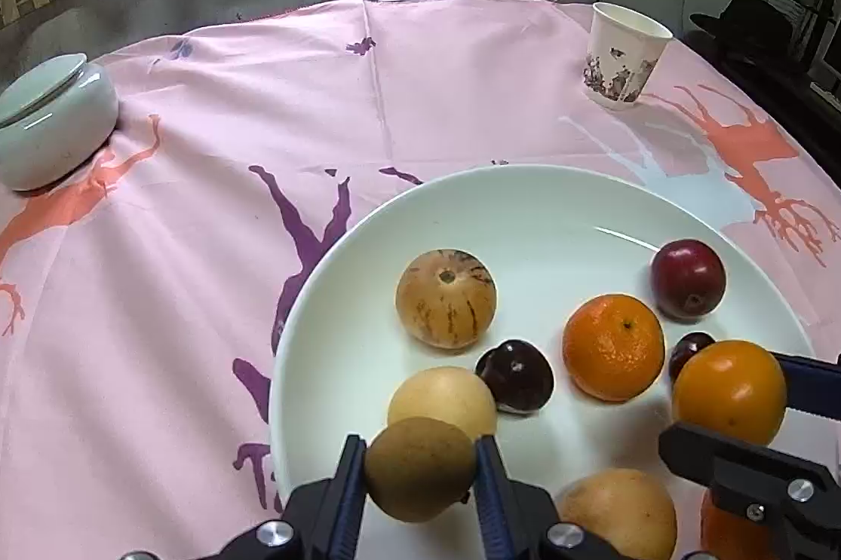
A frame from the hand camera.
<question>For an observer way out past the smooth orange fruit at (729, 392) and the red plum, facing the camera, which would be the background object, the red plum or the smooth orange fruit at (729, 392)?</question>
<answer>The smooth orange fruit.</answer>
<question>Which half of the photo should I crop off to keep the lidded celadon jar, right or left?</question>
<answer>Right.</answer>
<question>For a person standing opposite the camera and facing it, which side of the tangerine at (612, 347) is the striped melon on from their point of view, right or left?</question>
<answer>Right.</answer>
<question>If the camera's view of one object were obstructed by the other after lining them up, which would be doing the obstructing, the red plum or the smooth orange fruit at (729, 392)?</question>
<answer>The smooth orange fruit.</answer>
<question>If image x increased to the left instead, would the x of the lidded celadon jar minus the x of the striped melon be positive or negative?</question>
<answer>Positive.</answer>
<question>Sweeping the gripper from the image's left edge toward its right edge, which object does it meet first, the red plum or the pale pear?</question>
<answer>The pale pear.</answer>
